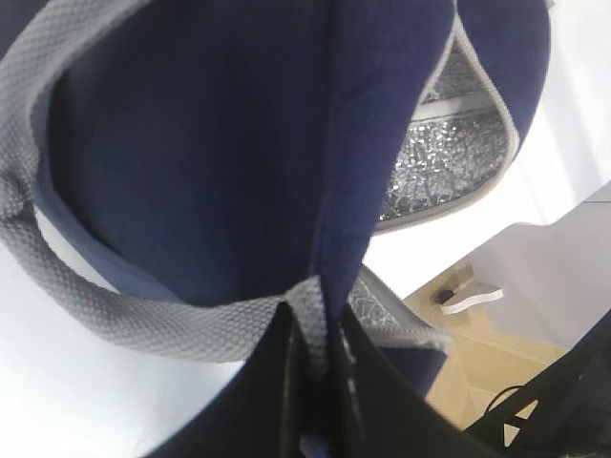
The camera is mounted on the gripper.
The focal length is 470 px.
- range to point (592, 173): 481 millimetres
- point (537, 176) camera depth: 434 millimetres
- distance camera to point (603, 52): 488 millimetres
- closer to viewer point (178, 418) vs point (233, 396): point (233, 396)
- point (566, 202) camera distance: 459 millimetres
